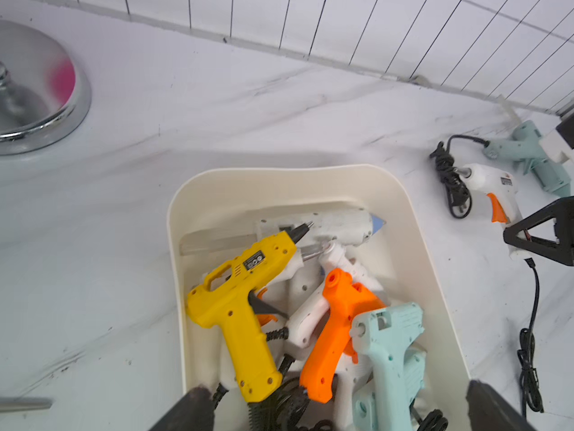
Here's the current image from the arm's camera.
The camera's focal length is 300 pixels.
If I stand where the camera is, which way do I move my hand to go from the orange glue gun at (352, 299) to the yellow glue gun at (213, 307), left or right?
left
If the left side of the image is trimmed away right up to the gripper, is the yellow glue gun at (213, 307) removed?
yes
